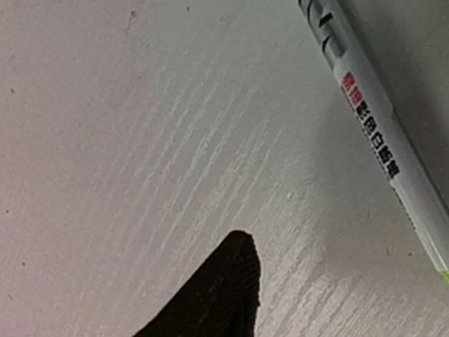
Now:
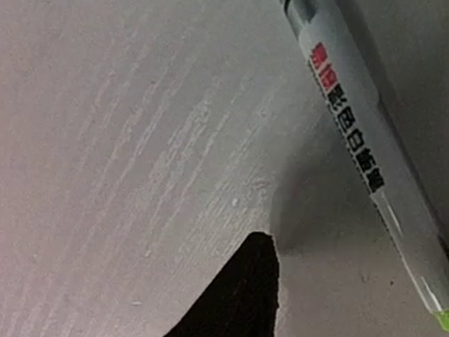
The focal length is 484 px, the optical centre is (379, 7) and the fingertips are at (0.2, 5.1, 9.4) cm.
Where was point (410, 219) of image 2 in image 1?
[421, 199]
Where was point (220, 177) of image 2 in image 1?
[277, 177]
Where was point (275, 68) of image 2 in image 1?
[317, 92]
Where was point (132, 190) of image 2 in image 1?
[207, 192]
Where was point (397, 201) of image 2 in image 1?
[410, 185]
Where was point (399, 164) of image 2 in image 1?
[410, 157]
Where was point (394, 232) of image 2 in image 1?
[409, 209]
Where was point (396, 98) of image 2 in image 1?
[406, 109]
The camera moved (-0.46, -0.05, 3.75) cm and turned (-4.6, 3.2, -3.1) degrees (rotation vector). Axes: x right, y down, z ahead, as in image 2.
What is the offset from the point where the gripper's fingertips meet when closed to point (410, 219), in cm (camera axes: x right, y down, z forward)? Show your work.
Match in image 1: (421, 199)
Lens distortion: large, but it has little effect on this depth
With the camera's turn undone = (421, 199) rotated by (4.6, -3.2, 3.1) degrees = (384, 156)
Disparity in y = 156 - 219 = -63 px
Pixels from centre = 156 - 7 = 149 px
Depth = (focal length * move down - pixels from centre * move ahead) / disparity = (484 * (-0.05) - 149 * 3.75) / (-63) = (-24.2 - 558.75) / (-63) = -582.95 / (-63) = 9.3 cm
Right of the camera ~ 0.6 cm
Down from the camera ~ 4.3 cm
From the fingertips = (right, down, depth) - fingertips = (0.6, 4.3, 9.3) - (0.2, 5.1, 9.4) = (0.4, -0.8, -0.1) cm
Between the fingers? yes
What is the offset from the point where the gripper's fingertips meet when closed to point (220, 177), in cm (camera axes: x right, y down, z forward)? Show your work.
Match in image 1: (277, 177)
Lens distortion: large, but it has little effect on this depth
With the camera's turn undone = (277, 177) rotated by (4.6, -3.2, 3.1) degrees = (243, 130)
Disparity in y = 130 - 177 = -47 px
Pixels from centre = 130 - 7 = 123 px
Depth = (focal length * move down - pixels from centre * move ahead) / disparity = (484 * (-0.05) - 123 * 3.75) / (-47) = (-24.2 - 461.25) / (-47) = -485.45 / (-47) = 10.3 cm
Right of the camera ~ -3.7 cm
Down from the camera ~ 3.9 cm
From the fingertips = (right, down, depth) - fingertips = (-3.7, 3.9, 10.3) - (0.2, 5.1, 9.4) = (-3.9, -1.2, 0.9) cm
Between the fingers? maybe
